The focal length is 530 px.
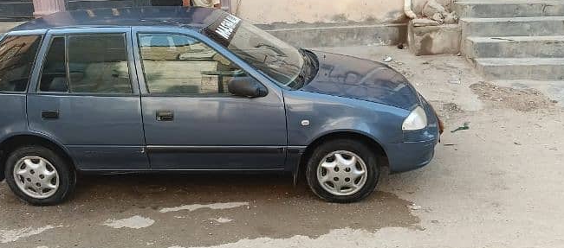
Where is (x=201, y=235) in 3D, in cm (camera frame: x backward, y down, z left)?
(-394, 82, 60)

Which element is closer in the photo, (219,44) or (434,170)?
(219,44)

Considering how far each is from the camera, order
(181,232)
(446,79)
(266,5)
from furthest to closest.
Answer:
1. (266,5)
2. (446,79)
3. (181,232)

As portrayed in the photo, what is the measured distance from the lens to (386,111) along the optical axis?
13.3ft

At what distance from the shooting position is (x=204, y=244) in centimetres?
382

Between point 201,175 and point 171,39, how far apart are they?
4.51ft

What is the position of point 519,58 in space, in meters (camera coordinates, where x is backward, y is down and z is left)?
(-7.62, -0.93, -3.33)

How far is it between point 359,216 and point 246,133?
1084mm

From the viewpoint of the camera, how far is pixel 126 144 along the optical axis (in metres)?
4.16

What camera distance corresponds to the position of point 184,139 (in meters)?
4.12

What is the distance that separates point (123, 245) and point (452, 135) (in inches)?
140

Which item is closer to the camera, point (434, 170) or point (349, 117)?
point (349, 117)

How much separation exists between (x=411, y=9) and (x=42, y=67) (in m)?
6.20

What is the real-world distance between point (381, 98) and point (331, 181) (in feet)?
2.47

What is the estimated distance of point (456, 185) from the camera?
4.62 metres

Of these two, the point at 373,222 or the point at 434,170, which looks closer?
the point at 373,222

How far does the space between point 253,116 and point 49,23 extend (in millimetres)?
1894

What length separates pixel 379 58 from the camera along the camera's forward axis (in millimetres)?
8309

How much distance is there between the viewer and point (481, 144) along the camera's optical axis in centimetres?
540

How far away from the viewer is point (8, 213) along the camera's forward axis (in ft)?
14.3

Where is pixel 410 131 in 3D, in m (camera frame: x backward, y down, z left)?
(-4.09, 0.06, -0.97)

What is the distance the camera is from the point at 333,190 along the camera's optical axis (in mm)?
4268

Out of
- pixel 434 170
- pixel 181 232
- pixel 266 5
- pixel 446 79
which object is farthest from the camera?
pixel 266 5
